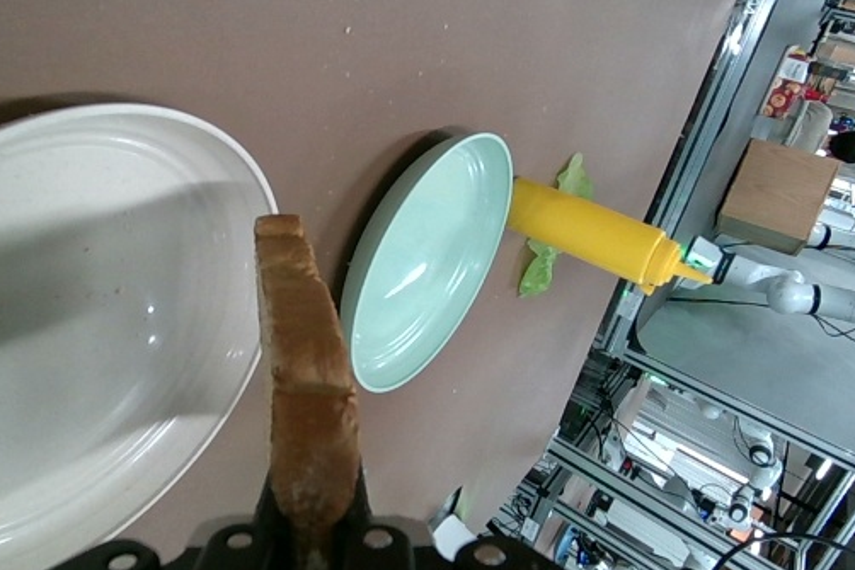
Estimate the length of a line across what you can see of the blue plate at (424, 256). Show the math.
Actual size ≈ 19.5 cm
Opposite edges: (361, 382), (485, 134)
Apparent size = √((485 - 361)² + (382 - 134)²) = 277 px
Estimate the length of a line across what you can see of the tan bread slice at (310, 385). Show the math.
Actual size ≈ 1.6 cm
Opposite edges: (273, 388), (353, 383)
Apparent size = √((353 - 273)² + (388 - 383)²) = 80 px
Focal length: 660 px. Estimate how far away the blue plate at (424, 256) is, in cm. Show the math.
Depth = focal length × actual size / apparent size = 660 × 19.5 / 277 = 46.5 cm
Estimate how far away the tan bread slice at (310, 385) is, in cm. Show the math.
Depth = focal length × actual size / apparent size = 660 × 1.6 / 80 = 13.2 cm
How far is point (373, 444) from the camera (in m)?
0.603
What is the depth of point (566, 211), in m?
0.579
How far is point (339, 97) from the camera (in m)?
0.347
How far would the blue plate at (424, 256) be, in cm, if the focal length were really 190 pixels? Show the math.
Depth = focal length × actual size / apparent size = 190 × 19.5 / 277 = 13.4 cm
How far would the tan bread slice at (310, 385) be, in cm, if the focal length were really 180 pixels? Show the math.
Depth = focal length × actual size / apparent size = 180 × 1.6 / 80 = 3.6 cm
